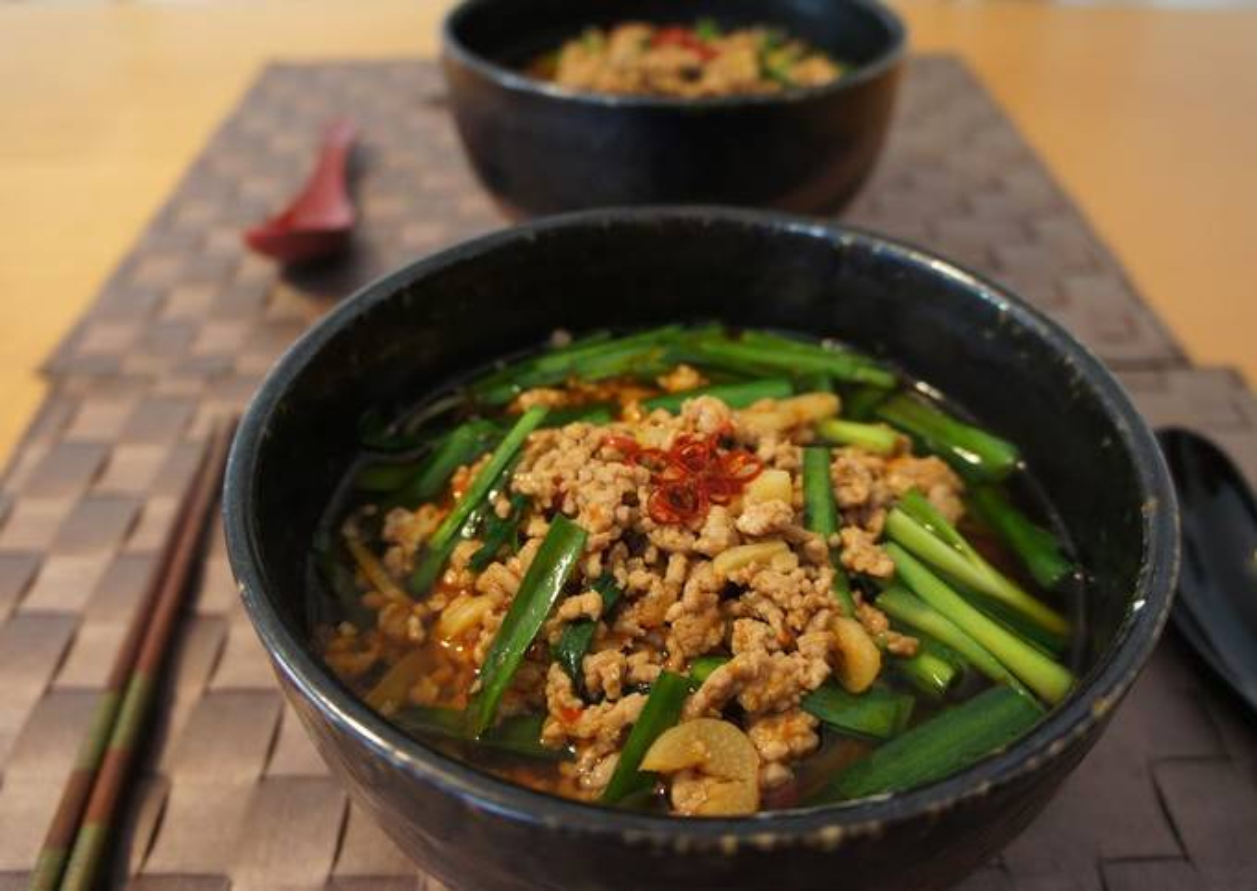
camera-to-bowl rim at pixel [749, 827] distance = 24.8 cm
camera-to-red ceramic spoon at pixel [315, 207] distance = 56.0 cm
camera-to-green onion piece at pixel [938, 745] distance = 30.5 cm
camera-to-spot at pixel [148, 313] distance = 51.1 cm
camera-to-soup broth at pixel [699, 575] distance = 31.6 cm
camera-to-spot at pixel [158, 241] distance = 55.5 cm
